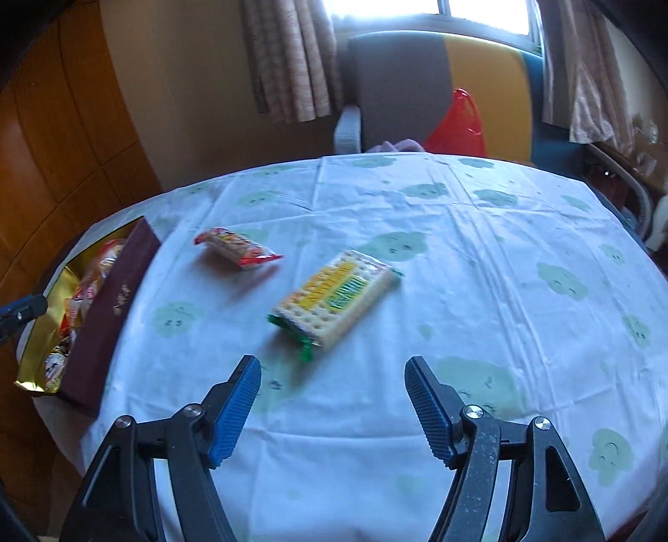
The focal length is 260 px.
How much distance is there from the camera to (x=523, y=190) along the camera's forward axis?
28.9 centimetres

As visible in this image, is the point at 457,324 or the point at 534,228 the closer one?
the point at 457,324

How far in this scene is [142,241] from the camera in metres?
0.28

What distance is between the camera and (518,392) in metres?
0.13

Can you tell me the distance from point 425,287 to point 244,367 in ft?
0.52

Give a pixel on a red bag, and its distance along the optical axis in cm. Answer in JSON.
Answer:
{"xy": [459, 125], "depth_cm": 49.4}

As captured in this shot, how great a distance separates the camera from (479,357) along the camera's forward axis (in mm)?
156

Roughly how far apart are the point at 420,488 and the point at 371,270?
162 millimetres

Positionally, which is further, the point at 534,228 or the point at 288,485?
the point at 534,228

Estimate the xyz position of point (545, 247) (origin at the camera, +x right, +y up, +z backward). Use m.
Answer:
(0.240, 0.050, -0.213)

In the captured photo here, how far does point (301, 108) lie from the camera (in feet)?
2.69

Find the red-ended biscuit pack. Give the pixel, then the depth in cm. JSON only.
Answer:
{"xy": [235, 249], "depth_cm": 24.2}

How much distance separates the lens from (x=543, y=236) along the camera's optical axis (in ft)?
0.73

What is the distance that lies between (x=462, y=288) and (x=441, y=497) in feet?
0.53

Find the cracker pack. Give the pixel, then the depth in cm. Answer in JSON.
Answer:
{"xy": [334, 298], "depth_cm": 18.9}

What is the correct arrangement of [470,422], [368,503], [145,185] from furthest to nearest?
[145,185] → [368,503] → [470,422]

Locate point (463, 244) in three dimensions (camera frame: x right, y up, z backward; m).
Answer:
(0.131, 0.047, -0.232)

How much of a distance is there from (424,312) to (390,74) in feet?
3.23

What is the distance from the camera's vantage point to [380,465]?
0.12 meters

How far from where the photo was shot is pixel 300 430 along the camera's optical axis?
14.3 cm
